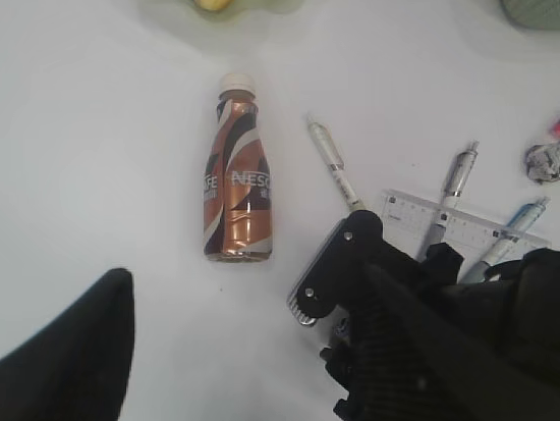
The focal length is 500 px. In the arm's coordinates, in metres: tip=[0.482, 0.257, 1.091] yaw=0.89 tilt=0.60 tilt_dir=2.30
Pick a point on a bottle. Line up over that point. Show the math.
Bottle: at (237, 174)
Where the gripper would land: (197, 288)
Gap right in the picture: about 0.029 m
Gap up in the picture: about 0.090 m
Picture right, in the arm's axes = (cos(yaw), sin(yaw)) = (cos(0.89), sin(0.89)) = (0.629, 0.777)
Picture up, in the arm's axes = (-sin(yaw), cos(yaw)) = (-0.777, 0.629)
Move = gap right * picture right + gap up * picture up = 0.029 * (0.629, 0.777) + 0.090 * (-0.777, 0.629) = (-0.052, 0.079) m
New position = tip + move = (0.482, 0.257) + (-0.052, 0.079) = (0.430, 0.336) m
Length of the move = sqrt((-0.052)^2 + 0.079^2) = 0.095 m
Lined up to begin with (within 0.02 m)? 0.095 >= 0.02, so no
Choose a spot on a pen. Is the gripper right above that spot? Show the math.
Pen: at (529, 213)
Where the gripper would land: (197, 288)
Gap right in the picture: about 0.310 m
Gap up in the picture: about 0.072 m
Picture right, in the arm's axes = (cos(yaw), sin(yaw)) = (cos(0.89), sin(0.89)) = (0.629, 0.777)
Picture up, in the arm's axes = (-sin(yaw), cos(yaw)) = (-0.777, 0.629)
Move = gap right * picture right + gap up * picture up = 0.310 * (0.629, 0.777) + 0.072 * (-0.777, 0.629) = (0.139, 0.286) m
New position = tip + move = (0.482, 0.257) + (0.139, 0.286) = (0.621, 0.543) m
Length of the move = sqrt(0.139^2 + 0.286^2) = 0.318 m
Lined up (within 0.02 m)? 0.318 >= 0.02, so no
